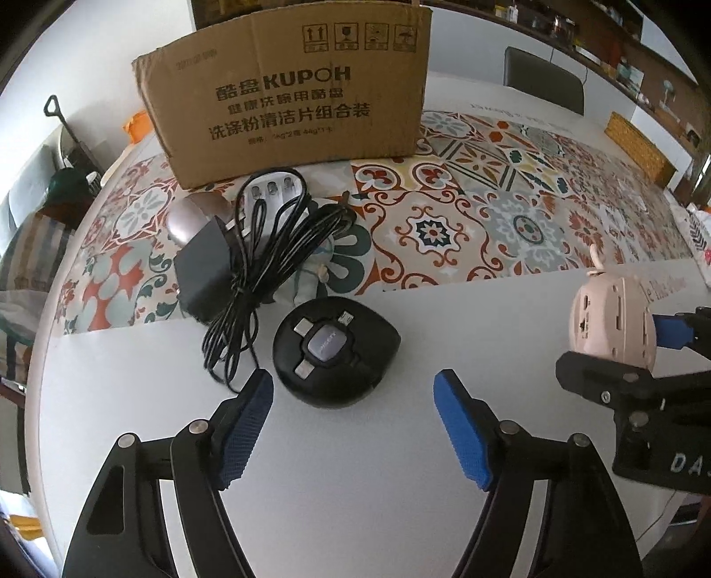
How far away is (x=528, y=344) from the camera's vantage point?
0.142m

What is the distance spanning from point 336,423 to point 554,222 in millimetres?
246

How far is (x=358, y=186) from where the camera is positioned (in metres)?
0.209

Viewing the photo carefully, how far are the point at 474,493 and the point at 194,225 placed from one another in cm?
23.3

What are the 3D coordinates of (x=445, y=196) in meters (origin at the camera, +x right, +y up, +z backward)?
(0.077, 0.087, -0.204)

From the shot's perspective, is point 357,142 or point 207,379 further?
point 357,142

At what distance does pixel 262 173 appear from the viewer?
196mm

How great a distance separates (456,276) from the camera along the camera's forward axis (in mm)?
166

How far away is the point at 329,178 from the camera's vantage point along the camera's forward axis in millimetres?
215

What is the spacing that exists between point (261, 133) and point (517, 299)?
0.231 metres

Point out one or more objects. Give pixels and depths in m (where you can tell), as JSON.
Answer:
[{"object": "cardboard box", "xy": [289, 98], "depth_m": 0.161}, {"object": "black round cable hub", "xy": [333, 356]}, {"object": "woven basket", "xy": [640, 147]}, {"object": "white battery charger", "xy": [273, 191], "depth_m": 0.198}]

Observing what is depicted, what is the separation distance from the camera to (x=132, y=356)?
139 millimetres

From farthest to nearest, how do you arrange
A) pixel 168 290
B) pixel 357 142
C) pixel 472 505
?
pixel 357 142 > pixel 168 290 > pixel 472 505

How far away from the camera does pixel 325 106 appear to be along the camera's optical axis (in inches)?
6.79

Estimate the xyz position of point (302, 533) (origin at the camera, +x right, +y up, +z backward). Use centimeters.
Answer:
(-2.4, -11.3, -9.6)

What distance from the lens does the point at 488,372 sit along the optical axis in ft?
0.443

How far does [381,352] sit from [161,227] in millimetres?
222

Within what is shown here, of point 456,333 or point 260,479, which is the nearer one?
point 260,479
